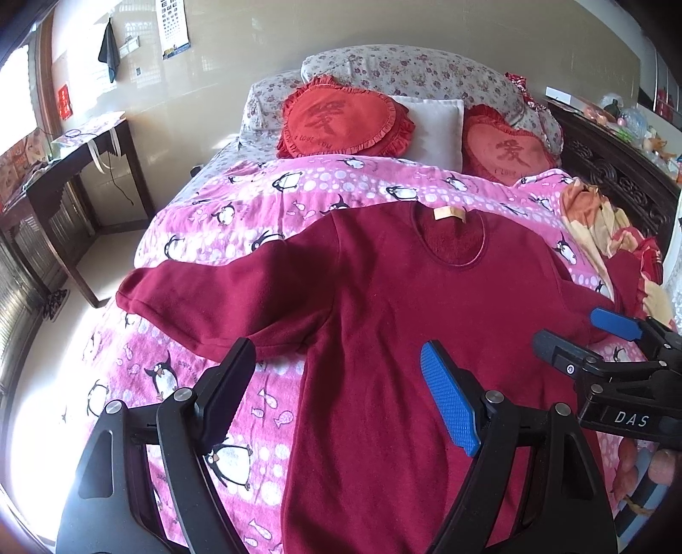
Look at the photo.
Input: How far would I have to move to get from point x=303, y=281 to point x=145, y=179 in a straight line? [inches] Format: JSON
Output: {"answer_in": 68.3}
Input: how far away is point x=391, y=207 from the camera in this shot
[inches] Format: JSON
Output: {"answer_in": 13.6}
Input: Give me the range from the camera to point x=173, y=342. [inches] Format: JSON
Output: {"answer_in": 10.5}
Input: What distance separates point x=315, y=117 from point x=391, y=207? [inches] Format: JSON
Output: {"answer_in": 20.9}
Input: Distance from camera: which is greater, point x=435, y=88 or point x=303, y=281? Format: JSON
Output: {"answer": "point x=435, y=88"}
